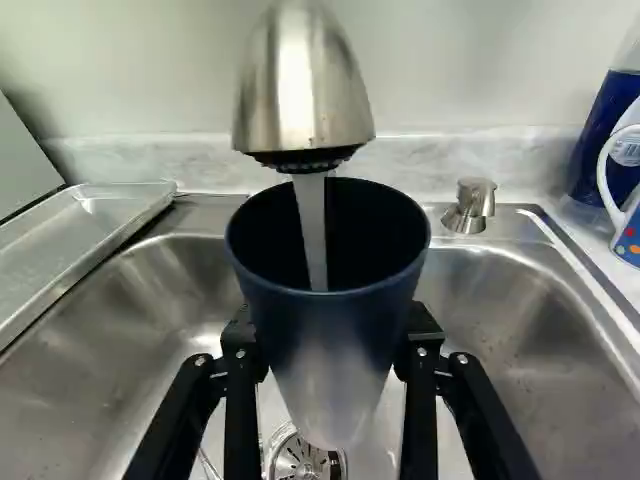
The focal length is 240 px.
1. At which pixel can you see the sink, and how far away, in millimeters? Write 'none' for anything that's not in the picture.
(x=129, y=331), 320 mm
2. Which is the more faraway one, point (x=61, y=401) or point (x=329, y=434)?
Point (x=61, y=401) is deeper.
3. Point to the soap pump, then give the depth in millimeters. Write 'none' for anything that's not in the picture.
(x=469, y=204), 283 mm
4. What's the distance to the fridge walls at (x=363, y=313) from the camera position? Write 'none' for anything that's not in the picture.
none
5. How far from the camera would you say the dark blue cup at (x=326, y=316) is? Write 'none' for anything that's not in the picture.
Its depth is about 72 mm.
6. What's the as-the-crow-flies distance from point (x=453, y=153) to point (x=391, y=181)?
That's roughly 93 mm.
